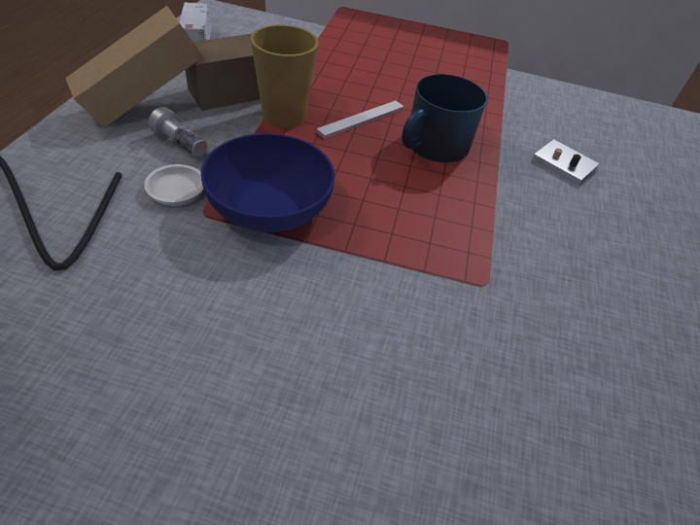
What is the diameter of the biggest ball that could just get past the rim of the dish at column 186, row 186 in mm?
51 mm
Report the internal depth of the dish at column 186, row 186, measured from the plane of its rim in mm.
7 mm
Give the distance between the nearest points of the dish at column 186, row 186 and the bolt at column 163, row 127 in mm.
16 mm
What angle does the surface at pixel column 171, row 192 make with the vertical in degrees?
90 deg
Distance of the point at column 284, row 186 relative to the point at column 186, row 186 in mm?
99 mm
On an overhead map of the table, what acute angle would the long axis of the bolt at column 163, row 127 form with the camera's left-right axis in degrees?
41 deg
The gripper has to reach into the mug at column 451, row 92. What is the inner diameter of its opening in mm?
77 mm
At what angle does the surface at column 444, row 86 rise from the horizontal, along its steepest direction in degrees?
89 deg
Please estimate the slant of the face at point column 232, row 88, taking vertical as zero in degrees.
0 deg
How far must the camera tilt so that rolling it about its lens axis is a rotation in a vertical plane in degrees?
48 deg
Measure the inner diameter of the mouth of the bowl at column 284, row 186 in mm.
120 mm
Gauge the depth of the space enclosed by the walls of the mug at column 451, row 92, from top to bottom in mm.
64 mm
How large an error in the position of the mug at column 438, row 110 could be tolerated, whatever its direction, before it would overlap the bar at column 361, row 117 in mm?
37 mm
